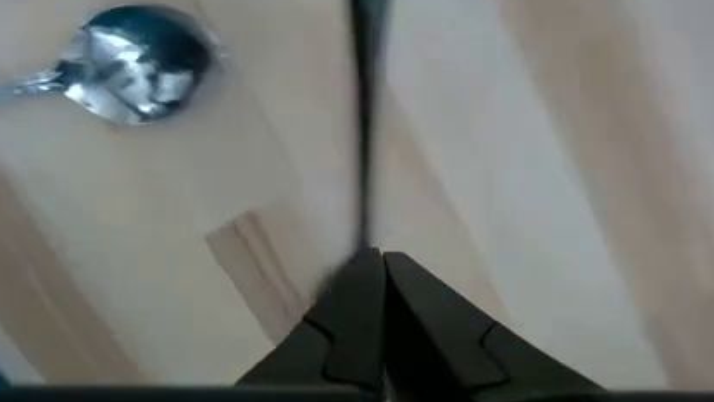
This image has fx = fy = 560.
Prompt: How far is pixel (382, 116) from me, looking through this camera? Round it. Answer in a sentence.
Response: The estimated depth of pixel (382, 116) from the camera is 0.20 m.

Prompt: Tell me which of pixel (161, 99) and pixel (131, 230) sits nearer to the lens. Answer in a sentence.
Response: The nearer to the camera, of pixel (161, 99) and pixel (131, 230), is pixel (161, 99).

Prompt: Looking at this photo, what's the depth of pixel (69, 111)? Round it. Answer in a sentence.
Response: Pixel (69, 111) lies at roughly 0.19 m from the camera.

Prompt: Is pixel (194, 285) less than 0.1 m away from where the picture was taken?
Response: nope

